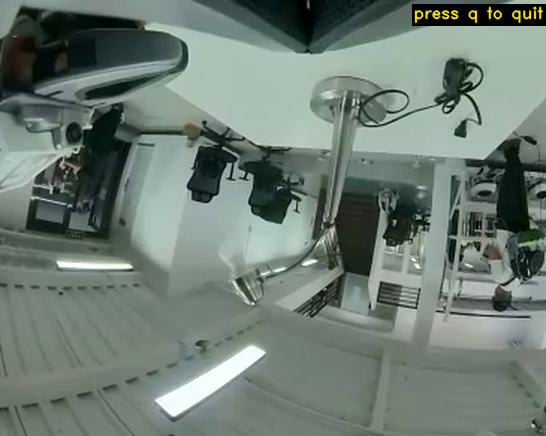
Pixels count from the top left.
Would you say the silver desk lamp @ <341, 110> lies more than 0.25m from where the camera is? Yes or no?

yes

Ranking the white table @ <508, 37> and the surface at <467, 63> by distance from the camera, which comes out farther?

surface at <467, 63>

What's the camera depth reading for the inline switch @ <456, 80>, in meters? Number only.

0.20

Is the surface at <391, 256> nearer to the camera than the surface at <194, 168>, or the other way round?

surface at <194, 168>

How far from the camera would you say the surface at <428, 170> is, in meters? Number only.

2.87

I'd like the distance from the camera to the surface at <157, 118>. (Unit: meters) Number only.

3.53

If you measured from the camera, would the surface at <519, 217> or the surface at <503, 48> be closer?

surface at <503, 48>

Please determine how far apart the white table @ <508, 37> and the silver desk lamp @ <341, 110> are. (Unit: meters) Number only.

0.28

